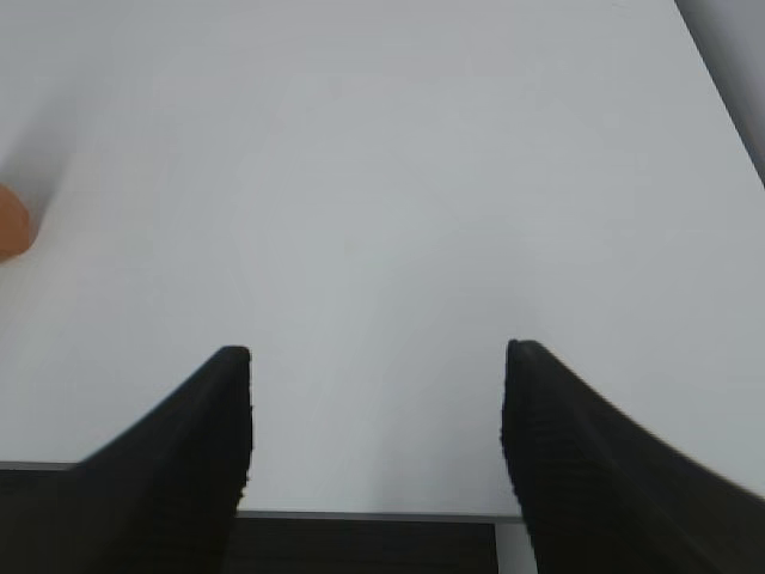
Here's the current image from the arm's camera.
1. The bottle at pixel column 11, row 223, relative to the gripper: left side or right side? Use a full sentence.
Relative to the end effector, the bottle at pixel column 11, row 223 falls on the left.
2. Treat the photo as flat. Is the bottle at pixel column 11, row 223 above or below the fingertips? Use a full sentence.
In the photo, the bottle at pixel column 11, row 223 is above the fingertips.
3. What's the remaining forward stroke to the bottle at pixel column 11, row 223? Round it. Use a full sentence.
Looking down the gripper's axis, the fingertips are behind the bottle at pixel column 11, row 223 by 30 centimeters.
